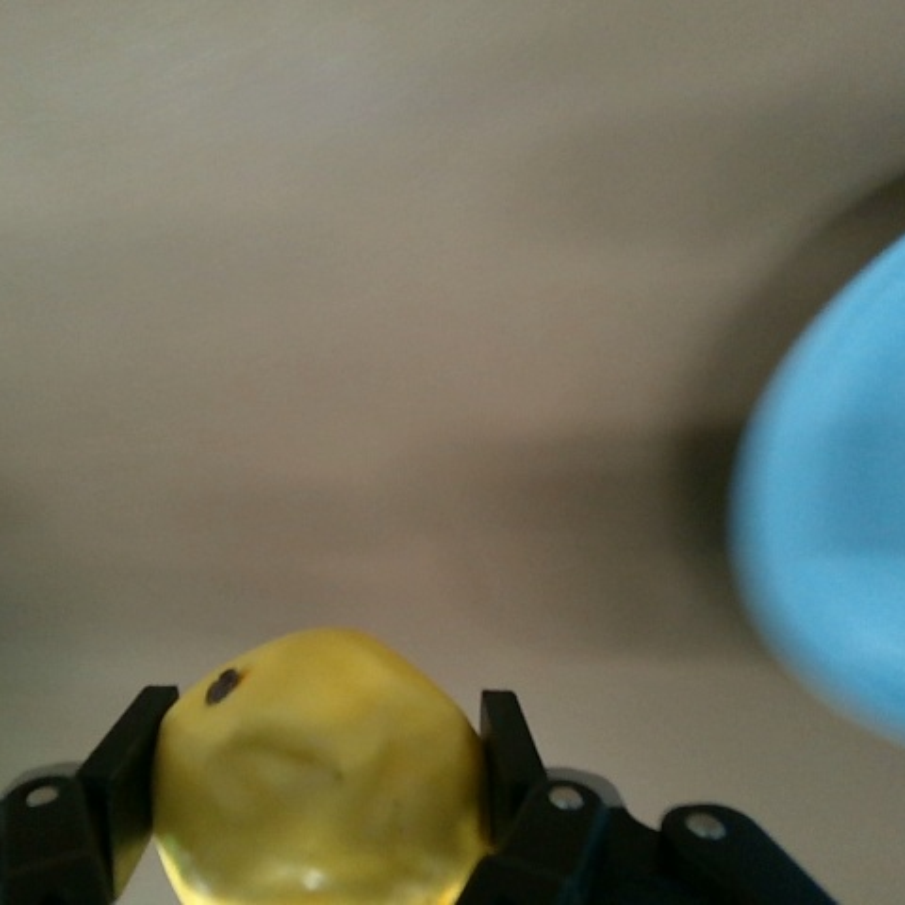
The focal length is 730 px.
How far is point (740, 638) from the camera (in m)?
0.27
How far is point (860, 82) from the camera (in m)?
0.19
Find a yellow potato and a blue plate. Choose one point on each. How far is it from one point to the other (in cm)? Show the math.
Yellow potato: at (321, 772), depth ≈ 12.1 cm
Blue plate: at (856, 485), depth ≈ 22.5 cm
Difference in the image plane ≈ 16.4 cm
Depth difference = 22.5 - 12.1 = 10.4 cm
Straight-line distance = sqrt(difference in the image plane^2 + depth difference^2) = sqrt(16.4^2 + 10.4^2) = 19.4 cm
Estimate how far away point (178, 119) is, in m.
0.24
